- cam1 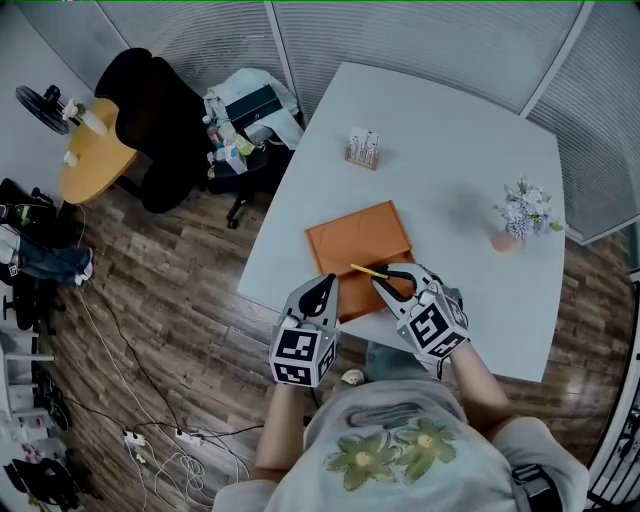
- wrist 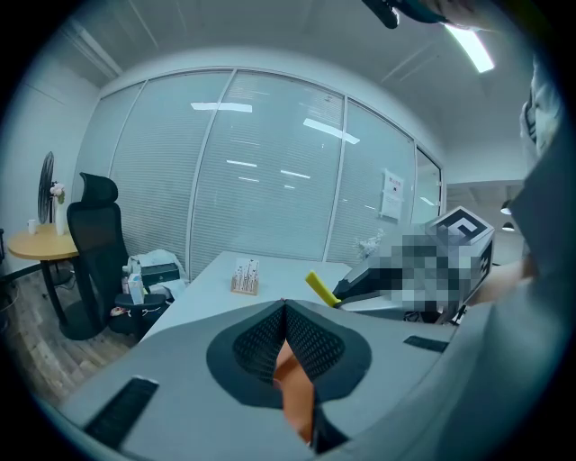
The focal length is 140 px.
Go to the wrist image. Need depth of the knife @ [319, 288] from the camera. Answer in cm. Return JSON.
{"estimate_cm": 13.1}
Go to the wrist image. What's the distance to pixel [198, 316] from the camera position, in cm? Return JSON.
{"estimate_cm": 31.4}
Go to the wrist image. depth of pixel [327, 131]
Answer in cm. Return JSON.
{"estimate_cm": 99.8}
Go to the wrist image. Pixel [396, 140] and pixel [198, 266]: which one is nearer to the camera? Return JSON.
{"estimate": "pixel [198, 266]"}
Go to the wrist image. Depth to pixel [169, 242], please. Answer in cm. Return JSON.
{"estimate_cm": 88.8}
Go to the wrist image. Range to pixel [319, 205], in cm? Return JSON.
{"estimate_cm": 105.4}
